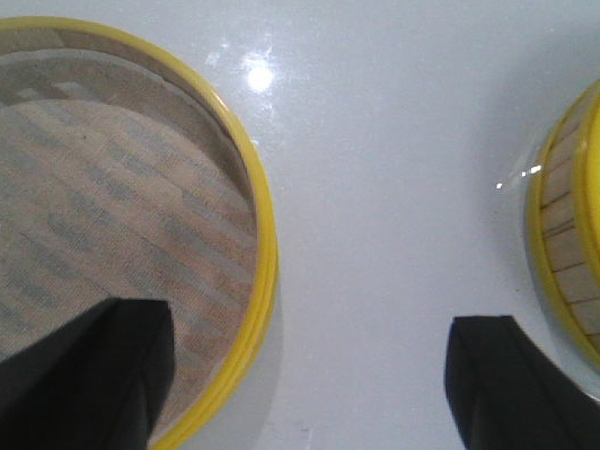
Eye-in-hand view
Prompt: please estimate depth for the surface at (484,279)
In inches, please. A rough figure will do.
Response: Around 12 in

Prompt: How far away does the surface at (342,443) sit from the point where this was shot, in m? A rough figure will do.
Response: Around 0.29 m

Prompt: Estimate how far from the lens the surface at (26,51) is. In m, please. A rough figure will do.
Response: Around 0.29 m

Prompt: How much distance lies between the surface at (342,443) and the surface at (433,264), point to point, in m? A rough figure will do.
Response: Around 0.11 m

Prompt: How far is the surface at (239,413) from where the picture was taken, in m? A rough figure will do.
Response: Around 0.29 m

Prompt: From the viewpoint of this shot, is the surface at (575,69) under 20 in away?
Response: Yes

